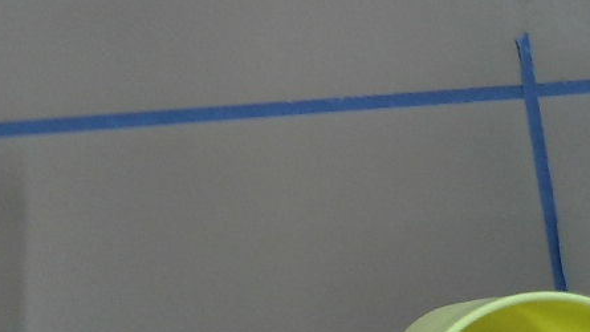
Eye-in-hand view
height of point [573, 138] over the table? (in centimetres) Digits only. 0.0
